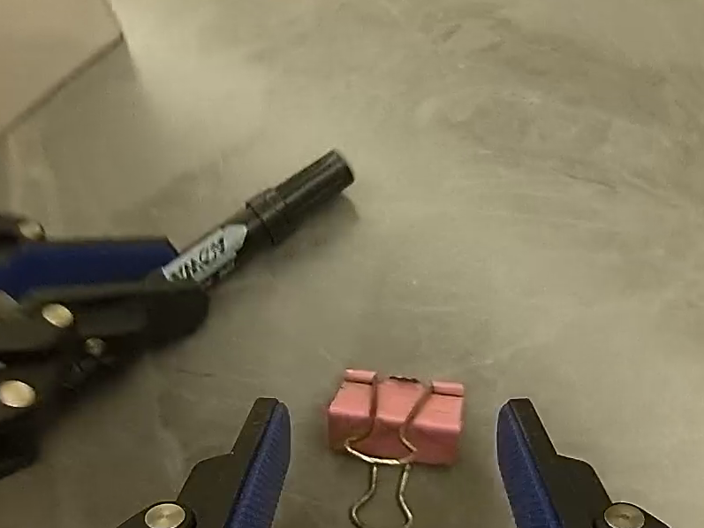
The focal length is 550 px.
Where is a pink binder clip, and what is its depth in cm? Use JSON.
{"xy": [392, 421], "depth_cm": 12.3}
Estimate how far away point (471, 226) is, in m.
0.173
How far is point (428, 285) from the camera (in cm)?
16.2
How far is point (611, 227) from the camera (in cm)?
17.1
